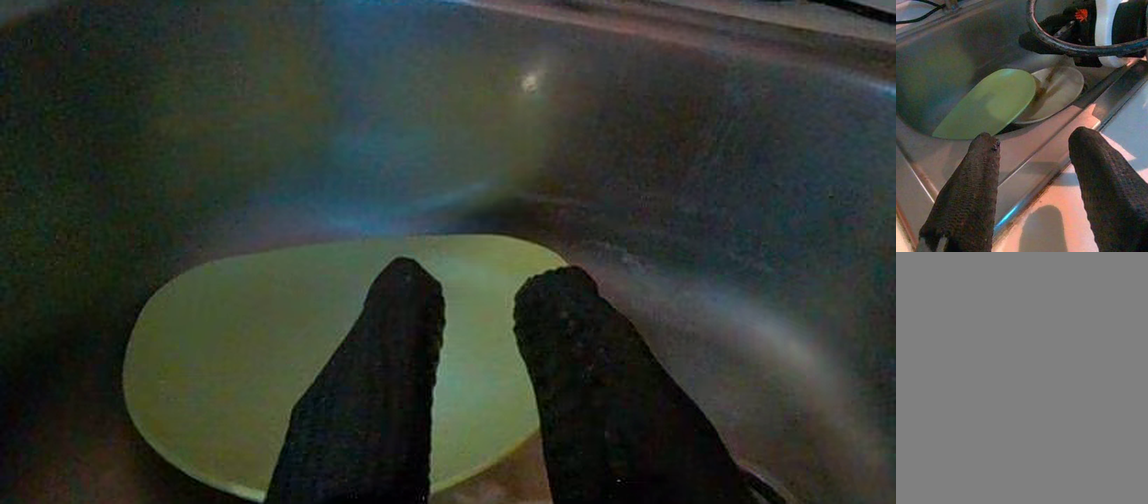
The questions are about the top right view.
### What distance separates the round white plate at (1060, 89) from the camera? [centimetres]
41.0

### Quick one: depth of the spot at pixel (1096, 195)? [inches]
2.8

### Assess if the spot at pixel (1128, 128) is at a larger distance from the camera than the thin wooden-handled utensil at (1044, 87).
No

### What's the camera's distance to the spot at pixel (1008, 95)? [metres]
0.427

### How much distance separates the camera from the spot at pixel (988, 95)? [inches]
18.0

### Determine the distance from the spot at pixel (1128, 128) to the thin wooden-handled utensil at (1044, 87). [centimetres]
28.6

